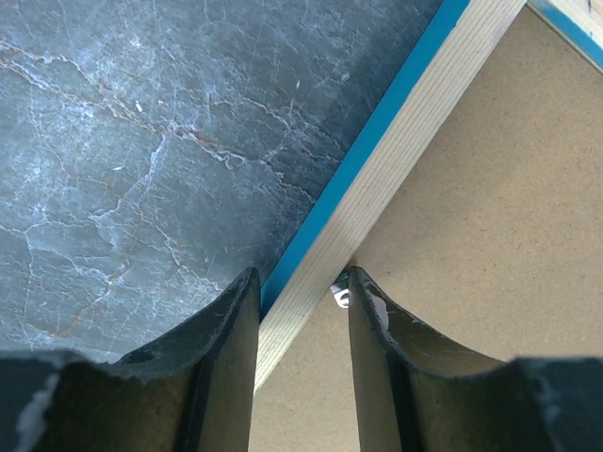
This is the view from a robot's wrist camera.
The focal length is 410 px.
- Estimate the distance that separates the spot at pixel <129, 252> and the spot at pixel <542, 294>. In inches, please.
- 7 in.
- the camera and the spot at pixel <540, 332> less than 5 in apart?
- No.
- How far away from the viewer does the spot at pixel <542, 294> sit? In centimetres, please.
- 17 cm.
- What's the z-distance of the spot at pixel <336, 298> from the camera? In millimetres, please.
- 160 mm.
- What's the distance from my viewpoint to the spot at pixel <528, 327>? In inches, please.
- 7 in.
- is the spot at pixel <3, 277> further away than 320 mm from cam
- No.
